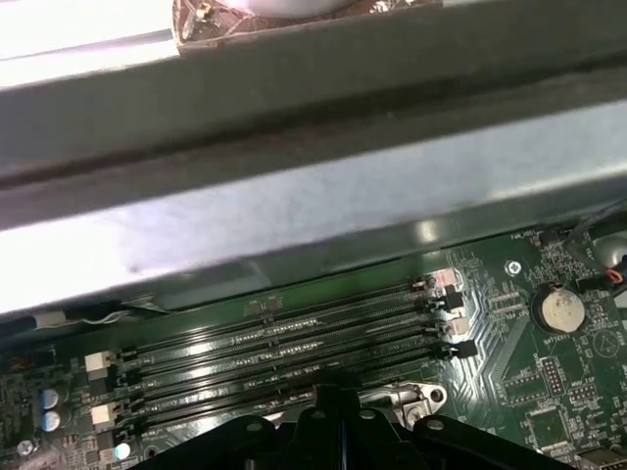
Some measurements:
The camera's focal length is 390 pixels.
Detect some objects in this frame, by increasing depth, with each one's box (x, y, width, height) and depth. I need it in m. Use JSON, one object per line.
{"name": "black memory slot", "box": [145, 312, 279, 88], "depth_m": 0.176}
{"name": "green motherboard", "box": [0, 230, 627, 240], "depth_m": 0.180}

